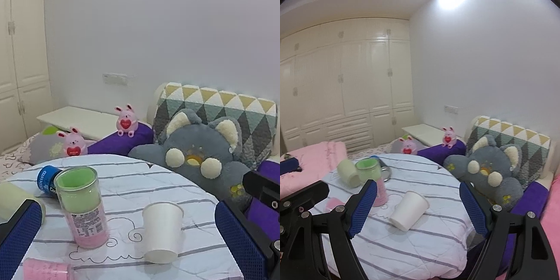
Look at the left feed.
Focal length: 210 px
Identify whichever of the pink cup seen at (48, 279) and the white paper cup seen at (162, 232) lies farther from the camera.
white paper cup
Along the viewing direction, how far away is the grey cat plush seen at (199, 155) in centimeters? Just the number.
89.8
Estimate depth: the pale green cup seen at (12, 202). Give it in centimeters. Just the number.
32.4
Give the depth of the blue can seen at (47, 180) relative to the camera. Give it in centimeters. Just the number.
41.1
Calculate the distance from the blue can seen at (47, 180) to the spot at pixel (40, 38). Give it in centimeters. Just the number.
196.8
